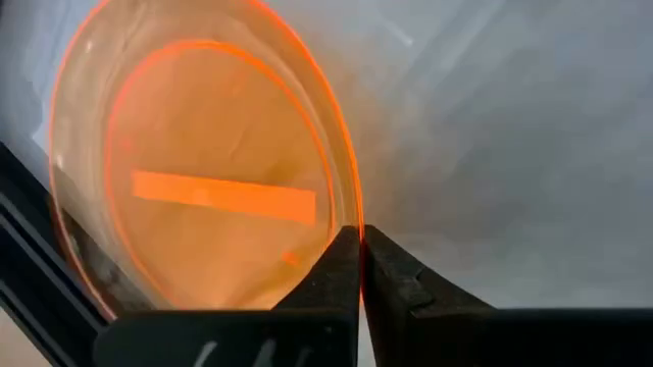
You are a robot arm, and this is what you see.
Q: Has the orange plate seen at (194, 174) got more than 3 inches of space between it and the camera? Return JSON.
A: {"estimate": true}
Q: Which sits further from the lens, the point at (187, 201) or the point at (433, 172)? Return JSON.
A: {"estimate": "point at (187, 201)"}
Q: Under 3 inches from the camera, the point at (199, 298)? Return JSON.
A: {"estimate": false}
